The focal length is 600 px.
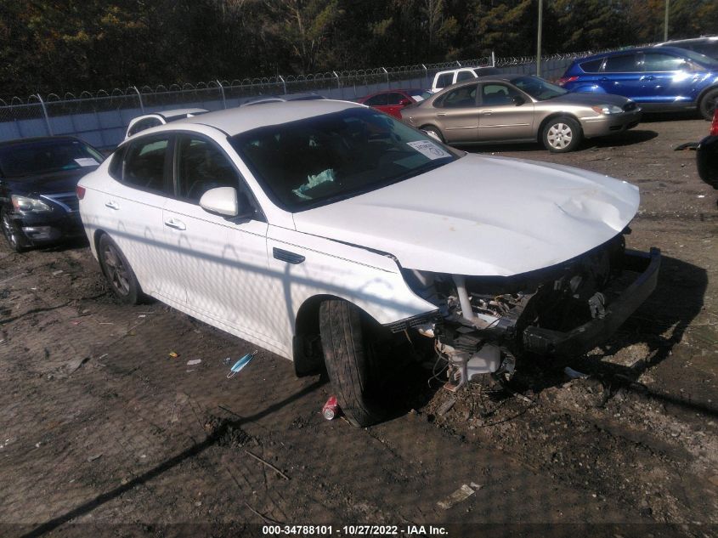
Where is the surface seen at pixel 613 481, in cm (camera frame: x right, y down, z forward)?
(121, 101, 288)

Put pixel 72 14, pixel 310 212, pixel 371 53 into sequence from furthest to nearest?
1. pixel 371 53
2. pixel 72 14
3. pixel 310 212

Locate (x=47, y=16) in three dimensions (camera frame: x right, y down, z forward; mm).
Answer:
(-14193, -11486, 27500)

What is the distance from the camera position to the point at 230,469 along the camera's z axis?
336cm

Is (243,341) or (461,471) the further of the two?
(243,341)

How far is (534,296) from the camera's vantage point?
10.2ft

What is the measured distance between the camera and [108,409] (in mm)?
4156

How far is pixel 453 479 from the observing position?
305 cm

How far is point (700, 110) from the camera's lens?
1253cm

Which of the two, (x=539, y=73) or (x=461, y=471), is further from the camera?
(x=539, y=73)

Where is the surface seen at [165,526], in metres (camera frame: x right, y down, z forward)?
(-0.96, 1.27, 2.98)

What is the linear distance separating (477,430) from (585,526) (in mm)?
863

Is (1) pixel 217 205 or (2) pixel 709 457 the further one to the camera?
(1) pixel 217 205

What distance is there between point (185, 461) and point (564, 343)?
7.21 ft

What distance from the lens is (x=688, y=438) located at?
310 centimetres

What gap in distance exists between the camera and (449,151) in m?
4.79

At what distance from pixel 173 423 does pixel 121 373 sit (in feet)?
3.39

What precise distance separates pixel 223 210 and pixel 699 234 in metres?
4.79

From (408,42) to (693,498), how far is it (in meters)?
45.4

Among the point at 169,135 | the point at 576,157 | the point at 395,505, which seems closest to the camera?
the point at 395,505

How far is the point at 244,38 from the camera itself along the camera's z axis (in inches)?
1444

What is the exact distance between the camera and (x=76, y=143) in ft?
31.3

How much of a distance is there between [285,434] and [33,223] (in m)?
6.10
